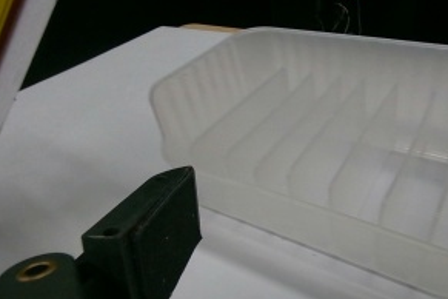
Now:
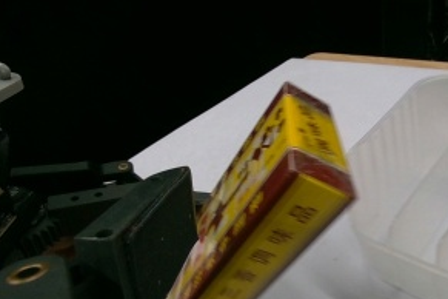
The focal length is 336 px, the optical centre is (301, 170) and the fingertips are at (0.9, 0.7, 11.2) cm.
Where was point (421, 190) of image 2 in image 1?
[223, 120]
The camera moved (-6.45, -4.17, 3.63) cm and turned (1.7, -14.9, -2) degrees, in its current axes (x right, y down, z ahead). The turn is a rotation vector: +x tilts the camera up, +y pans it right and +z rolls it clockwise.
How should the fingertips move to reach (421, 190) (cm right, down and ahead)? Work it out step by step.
Match in image 1: (223, 120)
Lens distortion: small
With the camera's turn undone = (223, 120) rotated by (-1.7, 14.9, 2) degrees = (313, 130)
Disparity in x = 313 - 421 = -108 px
Pixels from centre = 313 - 301 = 12 px
Depth = (focal length × move right - pixels from centre × move ahead) / disparity = (336 × (-6.45) - 12 × 3.63) / (-108) = (-2167.2 - 43.56) / (-108) = -2210.76 / (-108) = 20.5 cm
Right of the camera = (x - centre x) × depth / focal length = (421 - 301) × 20.5 / 336 = 7.3 cm
Down from the camera = (y - centre y) × depth / focal length = (190 - 170) × 20.5 / 336 = 1.2 cm
From the fingertips = (right, down, depth) - fingertips = (7.3, 1.2, 20.5) - (0.9, 0.7, 11.2) = (6.4, 0.5, 9.3) cm
If I closed now, would that point be between the fingertips? no
